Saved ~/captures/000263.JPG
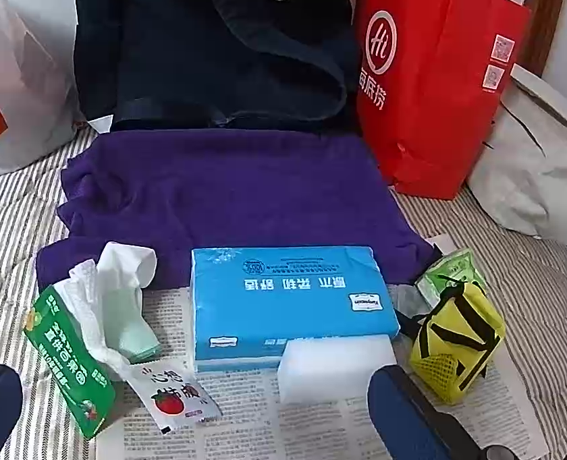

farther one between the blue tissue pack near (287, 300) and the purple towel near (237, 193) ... The purple towel
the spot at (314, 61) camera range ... 17.8 inches
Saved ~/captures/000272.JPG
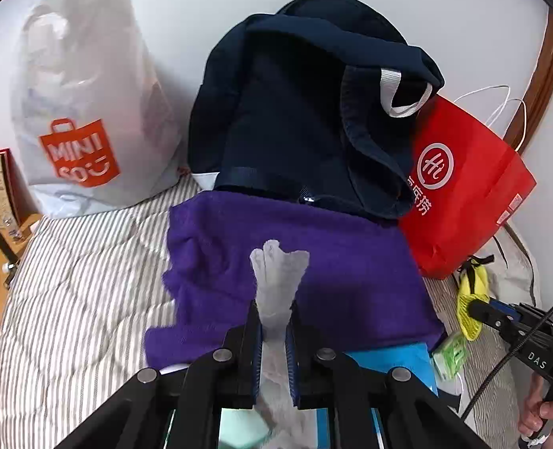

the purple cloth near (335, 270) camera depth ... 12.8 inches
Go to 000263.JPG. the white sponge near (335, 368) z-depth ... 10.9 inches
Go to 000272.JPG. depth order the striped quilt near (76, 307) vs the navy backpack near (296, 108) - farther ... The navy backpack
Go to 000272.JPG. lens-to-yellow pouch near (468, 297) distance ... 6.9 inches
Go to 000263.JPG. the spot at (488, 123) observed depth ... 17.7 inches
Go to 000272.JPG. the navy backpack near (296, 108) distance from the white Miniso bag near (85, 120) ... 11.1 inches
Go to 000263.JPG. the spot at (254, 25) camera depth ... 17.7 inches
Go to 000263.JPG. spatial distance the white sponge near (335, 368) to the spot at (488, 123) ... 14.0 inches
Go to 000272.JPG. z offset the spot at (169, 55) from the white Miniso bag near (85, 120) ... 5.2 inches
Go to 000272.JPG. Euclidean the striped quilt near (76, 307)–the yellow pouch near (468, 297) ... 16.1 inches
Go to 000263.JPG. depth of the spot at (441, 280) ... 15.0 inches
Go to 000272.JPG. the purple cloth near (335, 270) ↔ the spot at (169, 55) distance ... 16.6 inches
